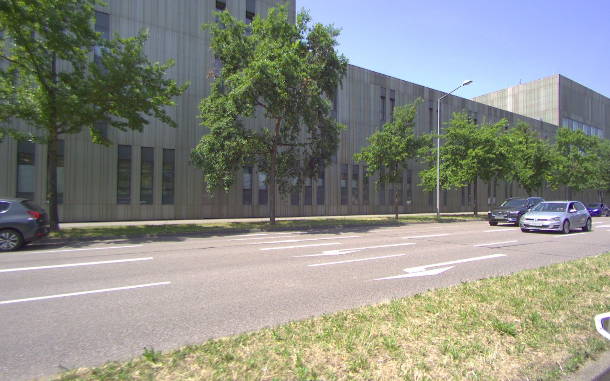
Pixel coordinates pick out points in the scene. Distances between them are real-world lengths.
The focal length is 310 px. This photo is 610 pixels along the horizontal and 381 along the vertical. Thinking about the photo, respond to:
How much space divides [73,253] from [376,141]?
18.7 m

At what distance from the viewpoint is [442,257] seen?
7401mm

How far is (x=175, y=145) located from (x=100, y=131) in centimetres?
554

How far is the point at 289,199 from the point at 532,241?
60.0 ft

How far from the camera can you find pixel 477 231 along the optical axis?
13805 mm

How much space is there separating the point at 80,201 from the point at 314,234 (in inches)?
596

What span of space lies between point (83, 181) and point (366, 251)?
60.6 ft

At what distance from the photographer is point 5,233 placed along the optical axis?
925 centimetres

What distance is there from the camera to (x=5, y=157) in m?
17.1

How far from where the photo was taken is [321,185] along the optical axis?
2777 centimetres

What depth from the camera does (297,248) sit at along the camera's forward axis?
9.07 meters

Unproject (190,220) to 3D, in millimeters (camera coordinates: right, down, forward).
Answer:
(-7251, 1633, 19400)

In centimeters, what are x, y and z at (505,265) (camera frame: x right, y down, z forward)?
(412, 145, 649)

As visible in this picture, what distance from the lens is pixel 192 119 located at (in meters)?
22.2

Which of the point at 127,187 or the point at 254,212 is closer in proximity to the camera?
the point at 127,187

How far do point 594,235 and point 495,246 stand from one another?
619 centimetres

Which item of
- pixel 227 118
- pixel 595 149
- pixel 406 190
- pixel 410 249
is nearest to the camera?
pixel 410 249

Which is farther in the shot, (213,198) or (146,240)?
(213,198)

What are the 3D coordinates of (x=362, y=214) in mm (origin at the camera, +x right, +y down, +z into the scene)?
(4440, 1684, 25387)

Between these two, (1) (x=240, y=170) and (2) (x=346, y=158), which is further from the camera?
(2) (x=346, y=158)

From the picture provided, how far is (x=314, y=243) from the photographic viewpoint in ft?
33.1

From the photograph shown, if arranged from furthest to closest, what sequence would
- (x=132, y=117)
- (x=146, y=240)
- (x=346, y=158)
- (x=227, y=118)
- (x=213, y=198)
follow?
(x=346, y=158)
(x=213, y=198)
(x=227, y=118)
(x=132, y=117)
(x=146, y=240)

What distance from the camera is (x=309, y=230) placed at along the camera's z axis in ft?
48.9
